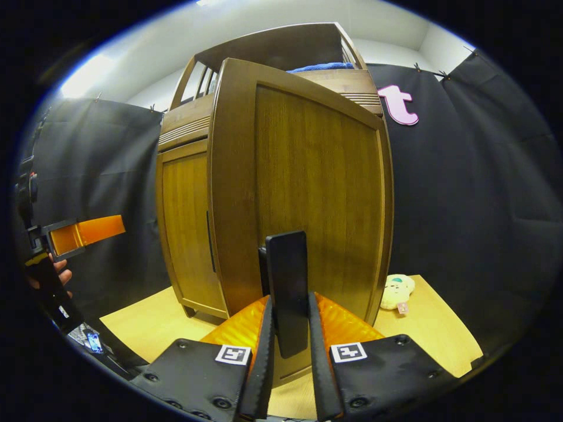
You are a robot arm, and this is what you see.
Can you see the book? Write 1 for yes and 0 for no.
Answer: 0
Camera distance of pixel (x=271, y=225)?
Answer: About 129 millimeters from the camera.
Where in the image can you see the small plush toy? It may not be in the frame, in which case answer "NOT_FOUND".
Answer: (x=397, y=290)
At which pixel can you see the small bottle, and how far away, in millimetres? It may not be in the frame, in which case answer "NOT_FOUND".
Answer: NOT_FOUND
